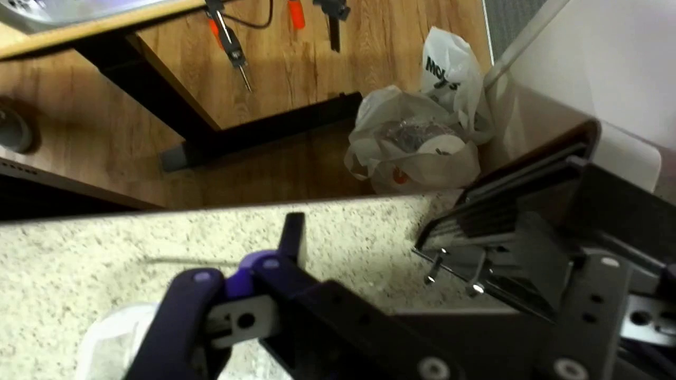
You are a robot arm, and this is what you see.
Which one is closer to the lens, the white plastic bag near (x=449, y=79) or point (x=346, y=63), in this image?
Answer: Looks like the white plastic bag near (x=449, y=79).
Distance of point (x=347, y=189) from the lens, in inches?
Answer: About 50.5 in.
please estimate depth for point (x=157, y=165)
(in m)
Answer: Point (x=157, y=165) sits about 1.302 m away.
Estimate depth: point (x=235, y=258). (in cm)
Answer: 40.9 cm, roughly.
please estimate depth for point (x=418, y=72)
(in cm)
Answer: Around 136.1 cm.
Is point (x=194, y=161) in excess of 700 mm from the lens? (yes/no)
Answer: yes
